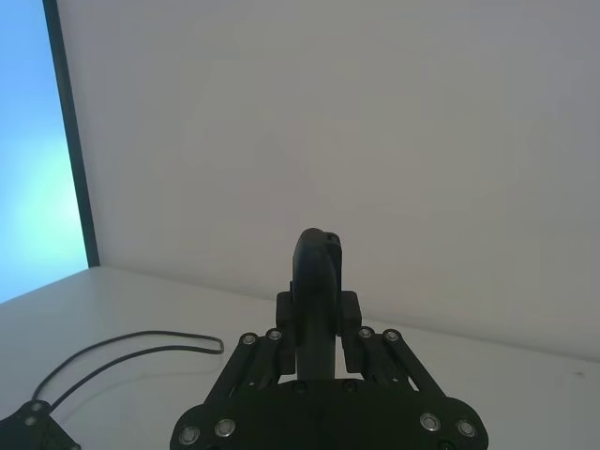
- So how far away from us is the surface at (x=414, y=89) in this picture?
A) 52.4 centimetres
B) 99.3 centimetres
- A
- From the surface at (x=93, y=376), how far is the surface at (x=260, y=360)?
A) 154.0 centimetres
B) 43.8 centimetres
C) 82.1 centimetres
- B
- How far away does the surface at (x=93, y=376) sit from the point where this was shot?
A) 24.0 centimetres
B) 46.9 centimetres
- B
- Which is nearest the camera out of the surface at (x=260, y=360) and the surface at (x=509, y=264)?
A) the surface at (x=260, y=360)
B) the surface at (x=509, y=264)
- A
- If I'm looking through this camera, how far away is the surface at (x=215, y=344)?
A) 54.0 centimetres
B) 11.6 centimetres
C) 25.1 centimetres
- A
- Find the depth of the surface at (x=568, y=198).
A) 30.0 centimetres
B) 18.2 centimetres
C) 49.4 centimetres
D) 11.0 centimetres
- C
